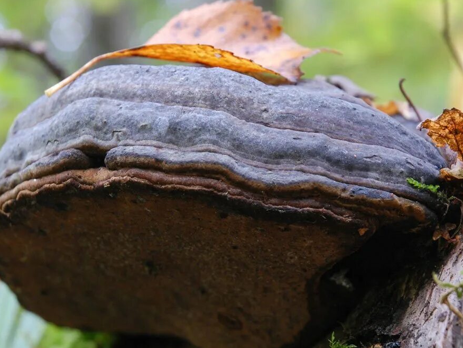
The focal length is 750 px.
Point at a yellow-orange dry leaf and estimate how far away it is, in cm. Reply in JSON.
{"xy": [220, 43], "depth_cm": 27.9}
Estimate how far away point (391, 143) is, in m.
0.226
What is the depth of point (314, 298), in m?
0.256
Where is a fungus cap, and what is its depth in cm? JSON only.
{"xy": [198, 207], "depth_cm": 22.3}
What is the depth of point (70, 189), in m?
0.233
